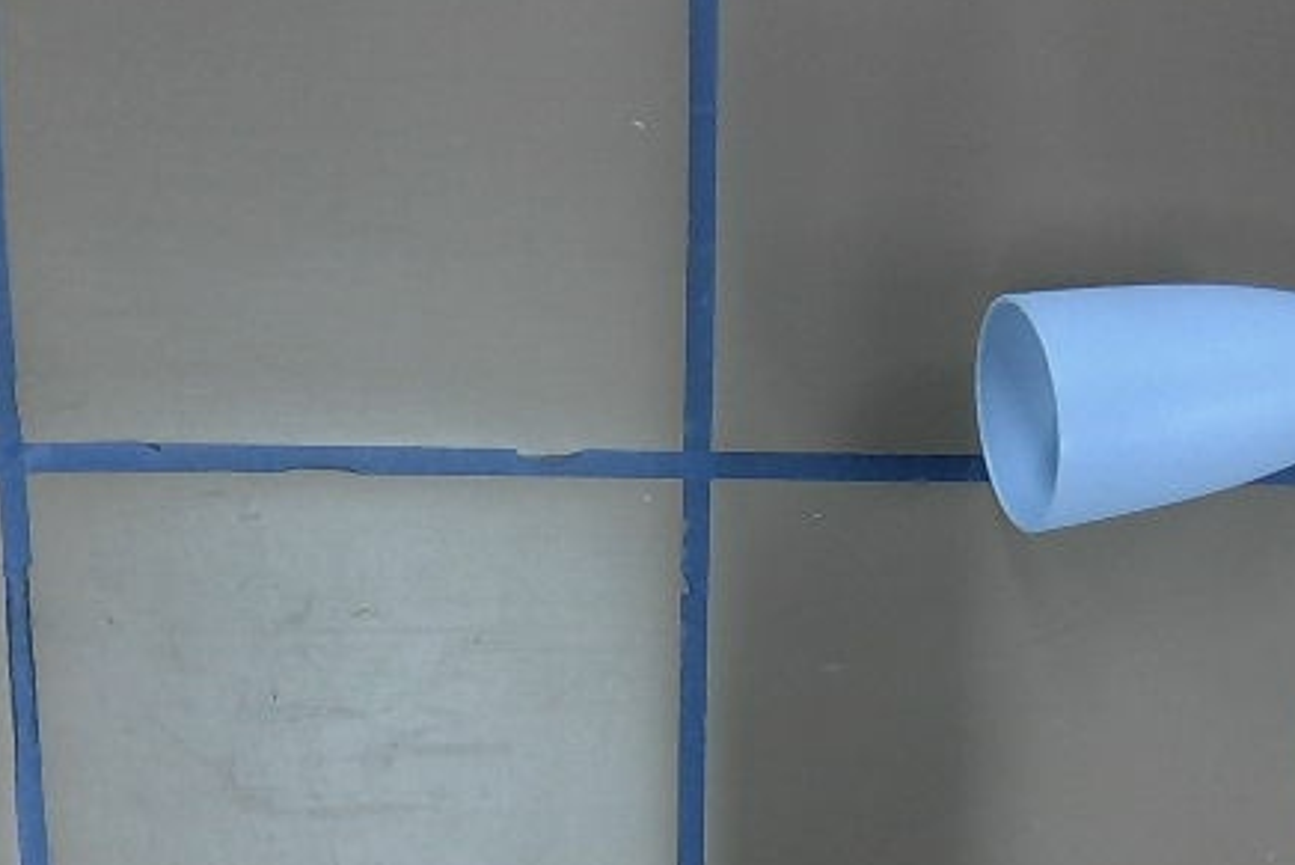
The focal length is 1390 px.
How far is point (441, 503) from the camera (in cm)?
49.0
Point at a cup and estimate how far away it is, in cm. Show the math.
Position in the image: (1139, 393)
Edges: (1157, 288), (1174, 501)
Apparent size = sqrt((1174 - 1157)^2 + (501 - 288)^2) = 214 px
Real size ≈ 6.8 cm
Distance = focal length * real size / apparent size = 1390 * 6.8 / 214 = 44.2 cm
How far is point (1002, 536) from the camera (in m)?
0.50
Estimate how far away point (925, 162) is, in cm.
47.9
